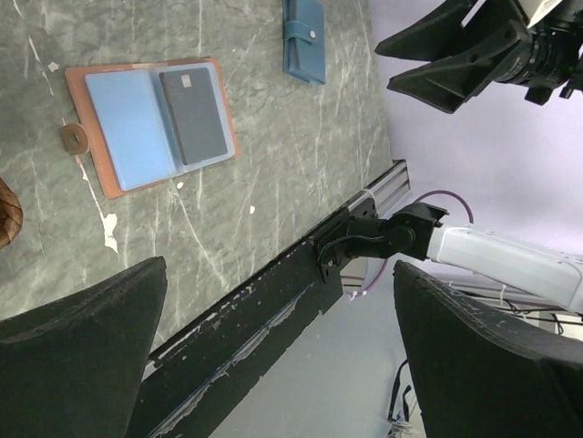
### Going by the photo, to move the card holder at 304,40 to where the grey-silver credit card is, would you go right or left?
Left.

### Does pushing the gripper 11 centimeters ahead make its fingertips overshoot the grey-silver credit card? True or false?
False.

